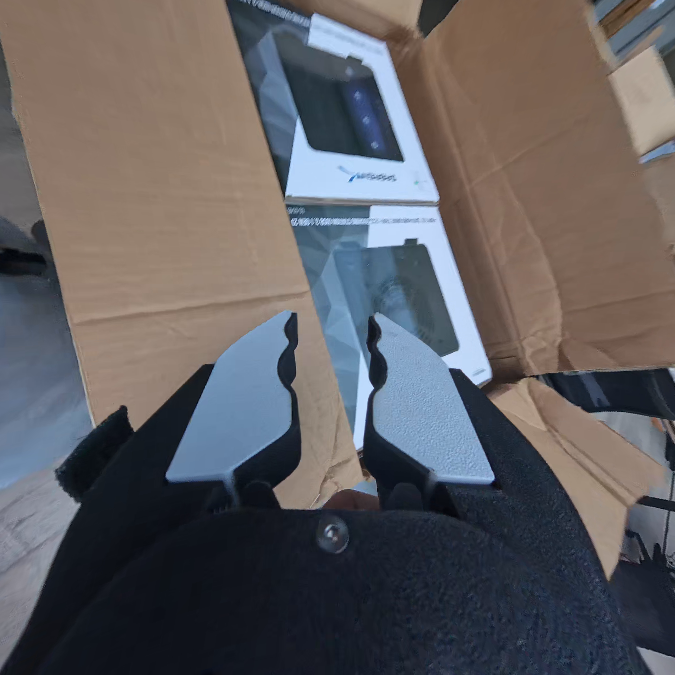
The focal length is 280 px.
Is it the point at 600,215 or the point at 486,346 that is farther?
the point at 486,346

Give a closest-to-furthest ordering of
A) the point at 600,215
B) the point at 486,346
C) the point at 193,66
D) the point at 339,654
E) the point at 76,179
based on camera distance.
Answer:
the point at 339,654
the point at 76,179
the point at 193,66
the point at 600,215
the point at 486,346

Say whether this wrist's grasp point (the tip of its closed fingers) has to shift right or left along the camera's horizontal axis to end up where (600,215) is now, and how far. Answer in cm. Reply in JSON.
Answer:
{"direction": "right", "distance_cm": 28.5}

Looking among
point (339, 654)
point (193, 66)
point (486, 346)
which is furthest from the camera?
point (486, 346)

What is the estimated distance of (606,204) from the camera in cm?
30.1

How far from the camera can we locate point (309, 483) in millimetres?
206

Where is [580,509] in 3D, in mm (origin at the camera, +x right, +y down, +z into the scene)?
(250, 177, 291)

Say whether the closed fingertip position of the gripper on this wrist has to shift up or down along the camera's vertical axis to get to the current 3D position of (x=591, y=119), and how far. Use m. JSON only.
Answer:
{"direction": "up", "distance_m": 0.219}

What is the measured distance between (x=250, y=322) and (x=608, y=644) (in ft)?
0.66

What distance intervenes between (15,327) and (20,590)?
3.645 ft

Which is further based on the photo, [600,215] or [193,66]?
[600,215]

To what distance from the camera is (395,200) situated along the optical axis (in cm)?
35.6

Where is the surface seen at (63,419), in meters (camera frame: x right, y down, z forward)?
(-0.306, 0.092, 0.317)

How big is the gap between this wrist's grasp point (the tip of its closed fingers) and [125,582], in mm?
115

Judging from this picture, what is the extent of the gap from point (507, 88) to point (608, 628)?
0.49 metres

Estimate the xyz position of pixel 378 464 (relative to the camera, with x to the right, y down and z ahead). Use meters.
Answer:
(0.011, 0.032, 0.072)

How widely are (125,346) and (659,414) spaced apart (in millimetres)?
2534

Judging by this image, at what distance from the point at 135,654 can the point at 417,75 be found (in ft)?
1.95

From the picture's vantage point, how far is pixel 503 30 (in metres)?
0.34

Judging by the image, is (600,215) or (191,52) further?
(600,215)

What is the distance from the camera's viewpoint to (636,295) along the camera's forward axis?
297 millimetres

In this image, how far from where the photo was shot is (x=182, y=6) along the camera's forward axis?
0.760 ft

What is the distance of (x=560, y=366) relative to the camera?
35.9 cm

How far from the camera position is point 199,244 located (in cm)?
19.8

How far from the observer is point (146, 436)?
0.07 m

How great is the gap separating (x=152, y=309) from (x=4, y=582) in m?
1.25

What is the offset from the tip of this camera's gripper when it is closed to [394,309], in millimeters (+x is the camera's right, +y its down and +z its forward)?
(66, -22, 176)
